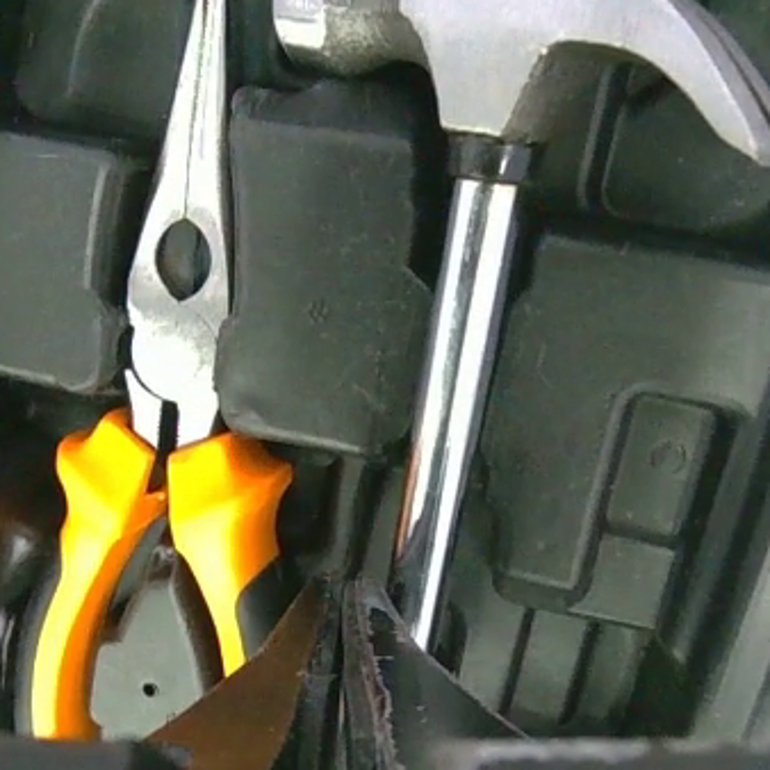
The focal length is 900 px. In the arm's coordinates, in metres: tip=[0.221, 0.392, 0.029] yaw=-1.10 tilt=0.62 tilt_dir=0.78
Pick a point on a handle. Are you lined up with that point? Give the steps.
Handle: pixel (226, 484)
Where the gripper would land if lowered vertically: (361, 564)
Gap right in the picture: about -0.020 m
Gap up in the picture: about 0.019 m
Picture right, in the arm's axes = (cos(yaw), sin(yaw)) = (cos(-1.10), sin(-1.10)) = (0.454, -0.891)
Picture up, in the arm's axes = (-sin(yaw), cos(yaw)) = (0.891, 0.454)
Move = gap right * picture right + gap up * picture up = -0.020 * (0.454, -0.891) + 0.019 * (0.891, 0.454) = (0.008, 0.026) m
New position = tip + move = (0.221, 0.392) + (0.008, 0.026) = (0.229, 0.418) m
Length of the move = sqrt(0.008^2 + 0.026^2) = 0.027 m
Lined up (within 0.02 m)? 0.027 >= 0.02, so no
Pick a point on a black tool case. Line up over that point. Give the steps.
Black tool case: pixel (766, 509)
Where the gripper would land if lowered vertically: (361, 564)
Gap right in the picture: about 0.063 m
Gap up in the picture: about 0.021 m
Picture right, in the arm's axes = (cos(yaw), sin(yaw)) = (cos(-1.10), sin(-1.10)) = (0.454, -0.891)
Picture up, in the arm's axes = (-sin(yaw), cos(yaw)) = (0.891, 0.454)
Move = gap right * picture right + gap up * picture up = 0.063 * (0.454, -0.891) + 0.021 * (0.891, 0.454) = (0.047, -0.047) m
New position = tip + move = (0.221, 0.392) + (0.047, -0.047) = (0.268, 0.345) m
Length of the move = sqrt(0.047^2 + (-0.047)^2) = 0.066 m
Lined up before moving (within 0.02 m)? 0.066 >= 0.02, so no
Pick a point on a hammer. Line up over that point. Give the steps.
Hammer: pixel (484, 7)
Where the gripper would land if lowered vertically: (361, 564)
Gap right in the picture: about 0.021 m
Gap up in the picture: about 0.086 m
Picture right, in the arm's axes = (cos(yaw), sin(yaw)) = (cos(-1.10), sin(-1.10)) = (0.454, -0.891)
Picture up, in the arm's axes = (-sin(yaw), cos(yaw)) = (0.891, 0.454)
Move = gap right * picture right + gap up * picture up = 0.021 * (0.454, -0.891) + 0.086 * (0.891, 0.454) = (0.086, 0.020) m
New position = tip + move = (0.221, 0.392) + (0.086, 0.020) = (0.307, 0.412) m
Length of the move = sqrt(0.086^2 + 0.020^2) = 0.088 m
Lined up before moving (within 0.02 m)? 0.088 >= 0.02, so no
